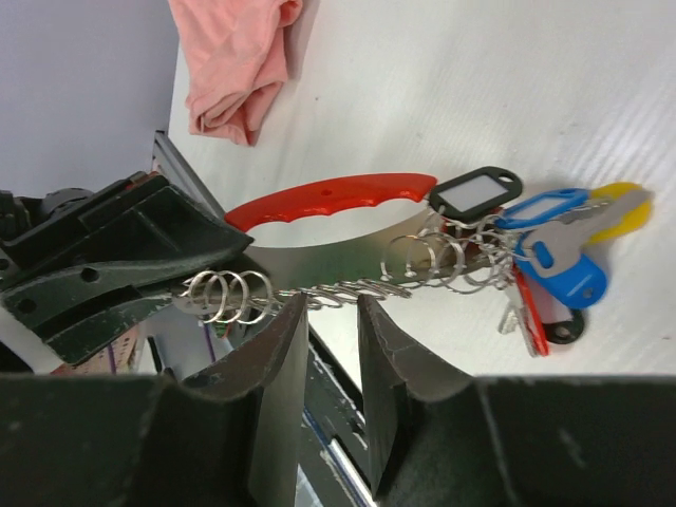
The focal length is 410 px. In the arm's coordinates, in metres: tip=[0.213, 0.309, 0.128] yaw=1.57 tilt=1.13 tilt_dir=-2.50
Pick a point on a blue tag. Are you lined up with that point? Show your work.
Blue tag: at (545, 206)
Spot straight below the gripper: (386, 293)
Offset right in the image ≈ 0.038 m
Offset up in the image ≈ 0.035 m
Image right, in the arm's axes = (cos(yaw), sin(yaw)) = (cos(1.57), sin(1.57)) = (0.001, 1.000)
Image up, in the arm's axes = (-sin(yaw), cos(yaw)) = (-1.000, 0.001)
Move = offset right * image right + offset up * image up = 0.038 * (0.001, 1.000) + 0.035 * (-1.000, 0.001) = (-0.035, 0.038) m
Goal = tip + move = (0.213, 0.309) + (-0.035, 0.038) = (0.178, 0.347) m
Distance to move = sqrt((-0.035)^2 + 0.038^2) = 0.052 m
Lined up (within 0.02 m)? 0.052 >= 0.02, so no
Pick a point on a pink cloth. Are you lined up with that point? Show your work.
Pink cloth: at (230, 37)
Spot straight below the gripper: (386, 293)
Offset right in the image ≈ -0.246 m
Offset up in the image ≈ 0.196 m
Image right, in the arm's axes = (cos(yaw), sin(yaw)) = (cos(1.57), sin(1.57)) = (0.001, 1.000)
Image up, in the arm's axes = (-sin(yaw), cos(yaw)) = (-1.000, 0.001)
Move = offset right * image right + offset up * image up = -0.246 * (0.001, 1.000) + 0.196 * (-1.000, 0.001) = (-0.196, -0.246) m
Goal = tip + move = (0.213, 0.309) + (-0.196, -0.246) = (0.017, 0.063) m
Distance to move = sqrt((-0.196)^2 + (-0.246)^2) = 0.315 m
Lined up (within 0.02 m)? 0.315 >= 0.02, so no
